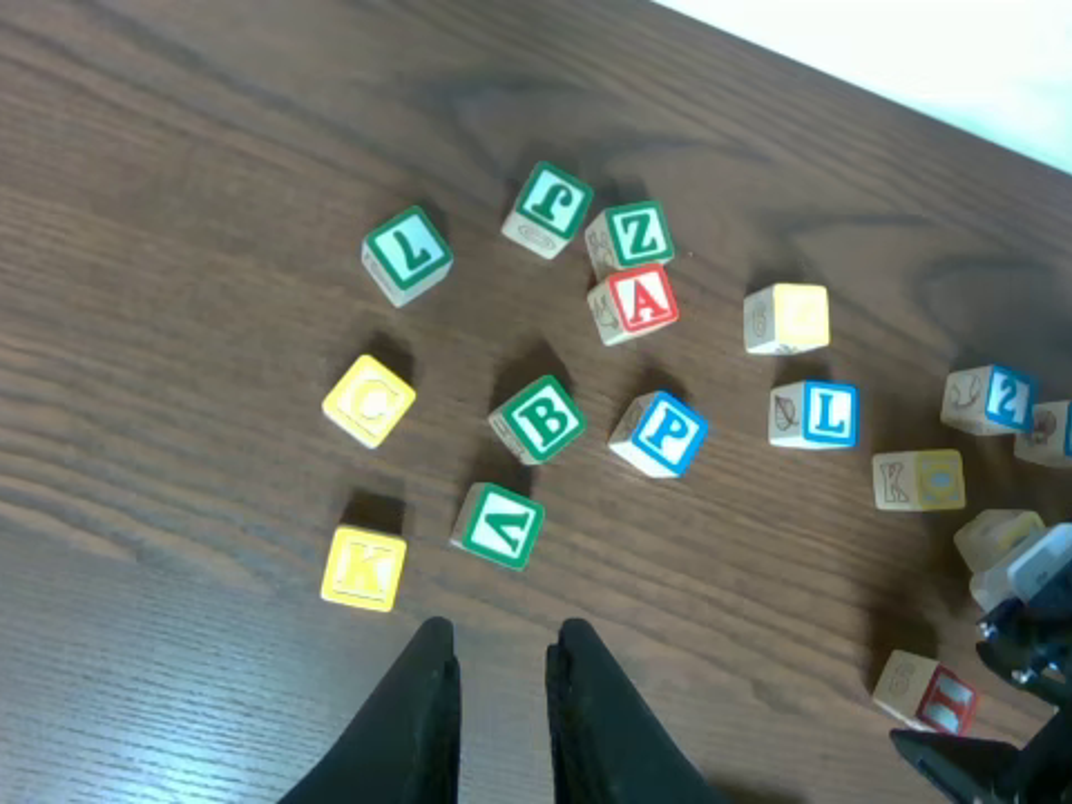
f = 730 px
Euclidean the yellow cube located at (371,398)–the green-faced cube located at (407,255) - 6.5 centimeters.
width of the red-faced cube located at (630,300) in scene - 3.7 centimeters.
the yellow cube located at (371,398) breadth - 2.9 centimeters.
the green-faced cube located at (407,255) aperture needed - 3.5 centimeters.
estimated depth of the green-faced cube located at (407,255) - 32.1 centimeters.
